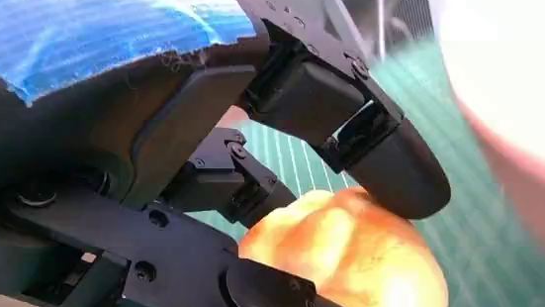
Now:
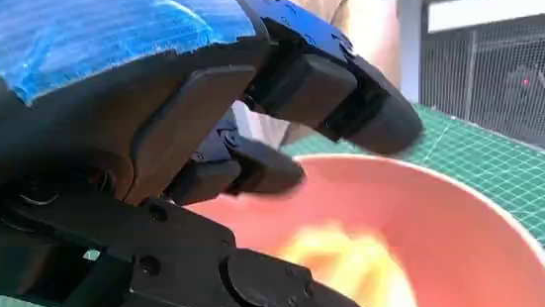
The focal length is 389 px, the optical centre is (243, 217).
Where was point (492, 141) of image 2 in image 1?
out of view
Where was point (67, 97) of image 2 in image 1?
on the gripper
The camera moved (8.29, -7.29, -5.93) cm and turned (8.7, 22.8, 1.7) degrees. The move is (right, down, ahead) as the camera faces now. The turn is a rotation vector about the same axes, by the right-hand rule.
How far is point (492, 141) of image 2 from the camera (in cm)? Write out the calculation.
Same point in image 1: out of view, so can't triangulate
Depth ≈ 36.9 cm
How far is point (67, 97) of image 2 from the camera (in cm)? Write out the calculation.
Same point in image 1: it moves with the camera, so can't triangulate
Depth ≈ 5.4 cm
